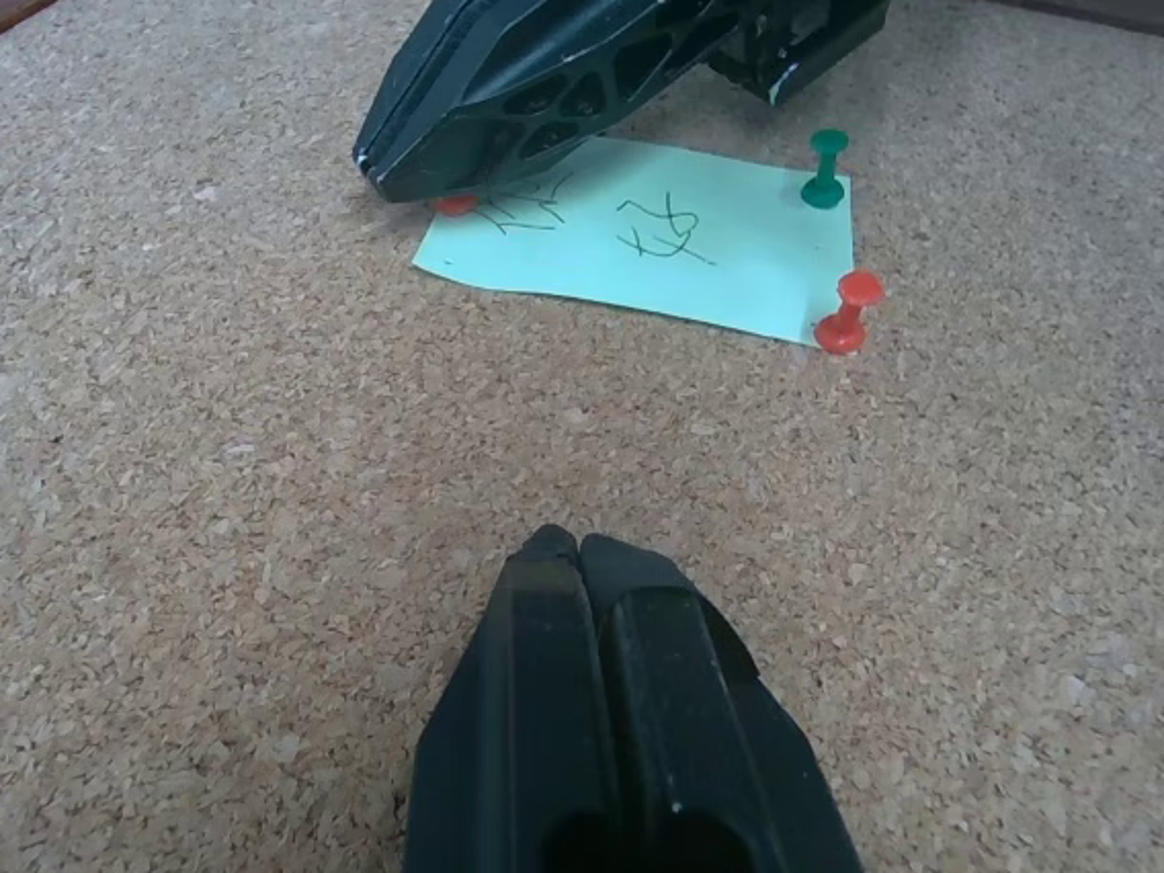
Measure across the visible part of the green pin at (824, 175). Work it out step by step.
Actual span ≈ 1.4 cm
Endpoints: (820, 208), (830, 129)
Span in pixels = √((830 − 820)² + (208 − 129)²) = 80 px
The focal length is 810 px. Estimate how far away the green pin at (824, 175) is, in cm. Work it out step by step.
Distance = focal length × actual span ÷ span in pixels = 810 × 1.4 ÷ 80 = 14.2 cm
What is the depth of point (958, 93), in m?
0.181
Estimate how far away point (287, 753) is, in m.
0.093
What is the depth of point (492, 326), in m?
0.134
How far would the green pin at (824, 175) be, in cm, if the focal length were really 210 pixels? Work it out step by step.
Distance = focal length × actual span ÷ span in pixels = 210 × 1.4 ÷ 80 = 3.7 cm
